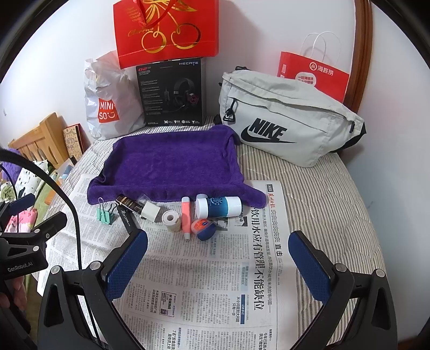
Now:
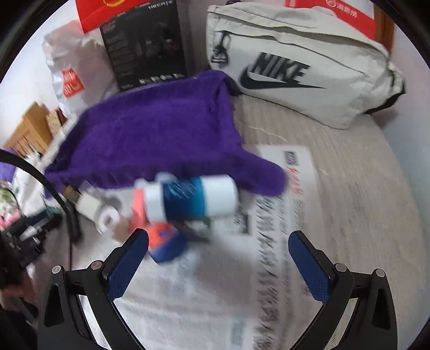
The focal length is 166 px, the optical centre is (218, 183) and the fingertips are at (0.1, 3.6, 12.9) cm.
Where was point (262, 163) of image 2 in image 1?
[255, 191]
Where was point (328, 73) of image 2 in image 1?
[299, 133]
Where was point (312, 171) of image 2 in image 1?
[283, 195]
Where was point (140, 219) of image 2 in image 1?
[188, 217]
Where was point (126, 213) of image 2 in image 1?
[179, 214]
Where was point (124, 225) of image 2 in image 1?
[178, 221]
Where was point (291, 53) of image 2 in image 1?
[276, 120]
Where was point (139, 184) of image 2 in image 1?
[184, 199]
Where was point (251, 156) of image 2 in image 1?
[249, 187]
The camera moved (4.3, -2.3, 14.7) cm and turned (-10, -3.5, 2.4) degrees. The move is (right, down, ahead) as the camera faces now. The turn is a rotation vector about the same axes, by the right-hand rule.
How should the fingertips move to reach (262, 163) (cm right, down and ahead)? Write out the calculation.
Match in image 1: (255, 191)
Lens distortion: small
Corrected for the turn = (255, 191) rotated by (10, 3.5, -2.4) degrees = (266, 160)
Parallax in x = 266 - 262 = 4 px, too small to triangulate
Depth by eye: about 14.9 cm
Right of the camera: about 4.1 cm
Down from the camera: about -1.9 cm
From the fingertips = (right, down, depth) - fingertips = (4.1, -1.9, 14.9) - (0.1, 3.6, 12.9) = (4.0, -5.5, 2.0) cm
Would the fingertips close on that exact spot? no
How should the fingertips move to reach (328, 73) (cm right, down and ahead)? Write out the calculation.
Match in image 1: (299, 133)
Lens distortion: too large to triangulate
Depth by eye: about 16.2 cm
Right of the camera: about 16.1 cm
Down from the camera: about -16.0 cm
From the fingertips = (right, down, depth) - fingertips = (16.1, -16.0, 16.2) - (0.1, 3.6, 12.9) = (16.0, -19.6, 3.3) cm
Would the fingertips close on that exact spot? no
